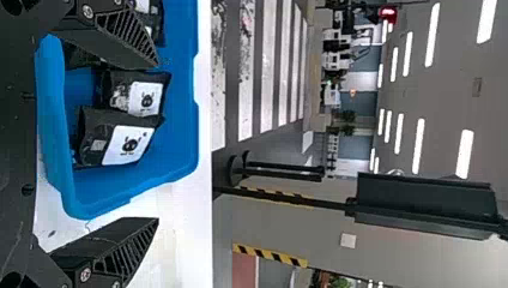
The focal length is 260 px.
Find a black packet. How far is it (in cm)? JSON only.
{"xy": [115, 135], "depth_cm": 32.4}
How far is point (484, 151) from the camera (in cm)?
315.2
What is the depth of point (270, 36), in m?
3.498
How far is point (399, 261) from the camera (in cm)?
223.5
